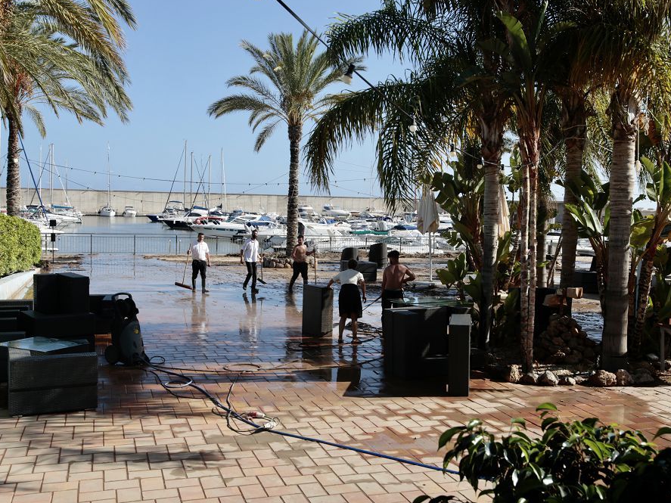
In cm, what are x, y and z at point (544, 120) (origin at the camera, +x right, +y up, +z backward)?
(502, 315, -1680)

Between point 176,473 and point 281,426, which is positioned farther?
point 281,426

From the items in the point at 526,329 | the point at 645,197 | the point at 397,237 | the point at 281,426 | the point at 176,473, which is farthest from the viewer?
the point at 397,237

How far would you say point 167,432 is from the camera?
6629 millimetres

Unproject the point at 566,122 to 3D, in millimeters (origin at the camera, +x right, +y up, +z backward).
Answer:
(4286, 2395, -12938)

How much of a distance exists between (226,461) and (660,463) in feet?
13.4

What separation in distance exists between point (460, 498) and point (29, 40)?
1571cm

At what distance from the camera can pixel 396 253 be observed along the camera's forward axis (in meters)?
12.1

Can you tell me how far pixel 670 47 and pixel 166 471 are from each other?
8447 millimetres

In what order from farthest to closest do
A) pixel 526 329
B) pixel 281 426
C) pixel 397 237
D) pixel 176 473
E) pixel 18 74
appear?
pixel 397 237
pixel 18 74
pixel 526 329
pixel 281 426
pixel 176 473

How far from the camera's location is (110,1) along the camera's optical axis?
15.3 meters

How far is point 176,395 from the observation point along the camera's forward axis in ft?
26.2

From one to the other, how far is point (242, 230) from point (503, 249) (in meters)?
48.0

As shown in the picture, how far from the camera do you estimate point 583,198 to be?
11.0 m

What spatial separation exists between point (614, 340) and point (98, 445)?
21.9ft

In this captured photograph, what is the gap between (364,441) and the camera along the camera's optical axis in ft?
21.3

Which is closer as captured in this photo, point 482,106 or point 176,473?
point 176,473

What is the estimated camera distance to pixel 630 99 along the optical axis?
9212mm

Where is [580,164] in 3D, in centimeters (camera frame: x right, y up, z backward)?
(448, 159, -1276)

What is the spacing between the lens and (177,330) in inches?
497

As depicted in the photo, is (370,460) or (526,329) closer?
(370,460)

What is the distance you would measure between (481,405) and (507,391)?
863 mm

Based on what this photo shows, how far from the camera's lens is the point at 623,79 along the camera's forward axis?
8.59 m
